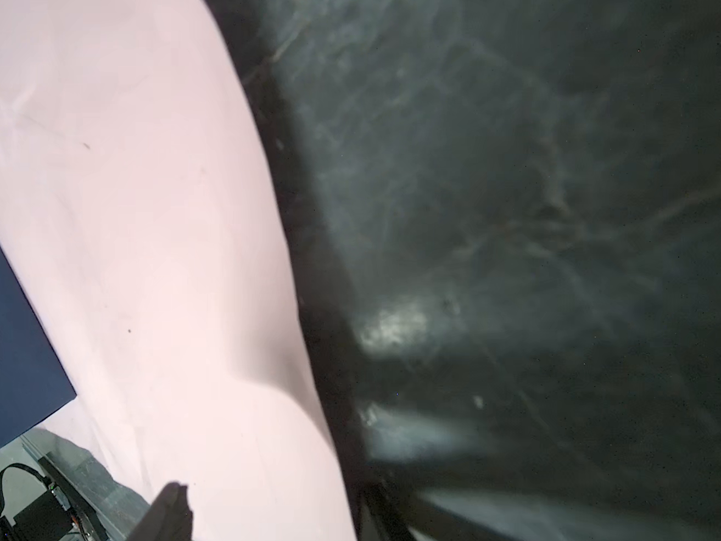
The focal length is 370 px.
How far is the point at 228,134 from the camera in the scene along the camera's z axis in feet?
0.23

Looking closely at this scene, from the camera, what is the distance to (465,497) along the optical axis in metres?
0.08

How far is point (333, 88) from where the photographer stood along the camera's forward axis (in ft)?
0.20

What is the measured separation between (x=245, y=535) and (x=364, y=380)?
0.12 meters

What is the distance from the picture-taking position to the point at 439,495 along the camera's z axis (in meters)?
0.09

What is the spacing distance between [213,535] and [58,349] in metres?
0.15

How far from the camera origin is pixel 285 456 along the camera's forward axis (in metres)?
0.11

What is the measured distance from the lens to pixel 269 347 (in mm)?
93

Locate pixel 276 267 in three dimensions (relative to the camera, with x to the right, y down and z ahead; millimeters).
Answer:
(-20, -1, 82)

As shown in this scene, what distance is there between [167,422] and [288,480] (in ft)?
0.22

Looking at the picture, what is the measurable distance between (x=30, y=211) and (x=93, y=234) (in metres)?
0.06

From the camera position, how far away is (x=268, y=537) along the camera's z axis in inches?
5.45

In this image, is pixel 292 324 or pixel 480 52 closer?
pixel 480 52

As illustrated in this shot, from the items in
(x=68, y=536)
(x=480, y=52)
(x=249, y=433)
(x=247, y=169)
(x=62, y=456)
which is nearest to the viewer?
(x=480, y=52)

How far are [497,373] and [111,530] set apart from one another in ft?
1.59

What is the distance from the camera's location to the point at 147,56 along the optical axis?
7.1 cm

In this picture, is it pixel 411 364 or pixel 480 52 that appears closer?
pixel 480 52

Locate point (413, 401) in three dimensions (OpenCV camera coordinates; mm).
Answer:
(10, 26, 80)

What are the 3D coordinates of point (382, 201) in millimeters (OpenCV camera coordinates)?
(3, -11, 66)

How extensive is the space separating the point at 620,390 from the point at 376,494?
53mm

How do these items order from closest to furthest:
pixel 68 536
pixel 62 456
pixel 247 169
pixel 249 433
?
1. pixel 247 169
2. pixel 249 433
3. pixel 62 456
4. pixel 68 536

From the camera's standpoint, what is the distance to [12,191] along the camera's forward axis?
5.56 inches
